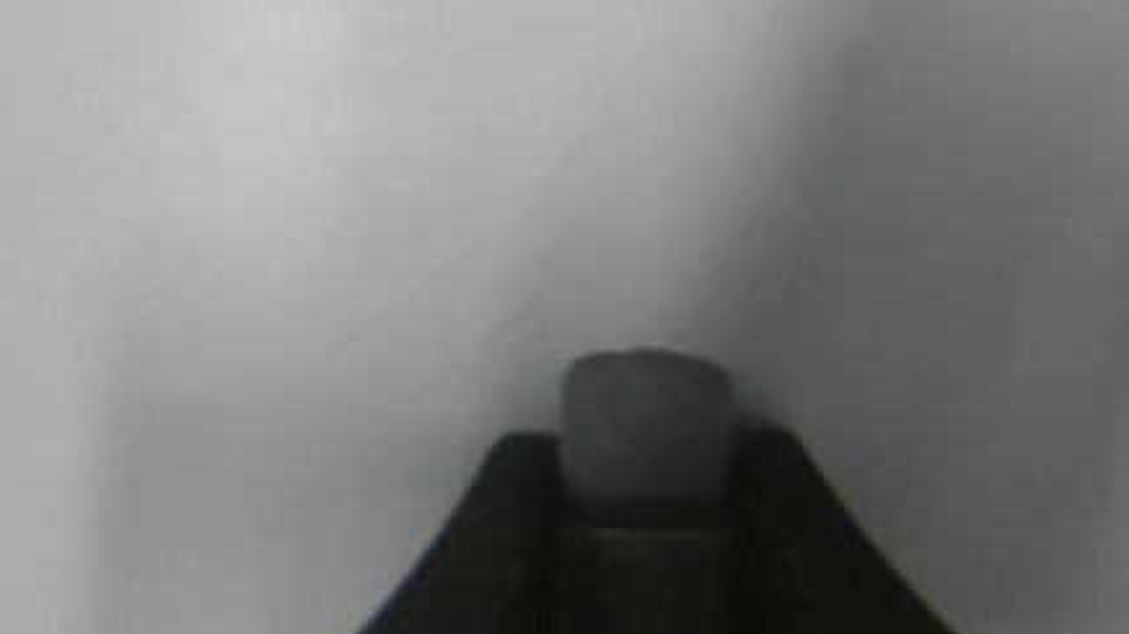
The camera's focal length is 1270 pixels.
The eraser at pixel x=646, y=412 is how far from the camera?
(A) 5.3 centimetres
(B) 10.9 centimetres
(B) 10.9 centimetres
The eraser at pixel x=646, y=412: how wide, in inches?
0.6 inches
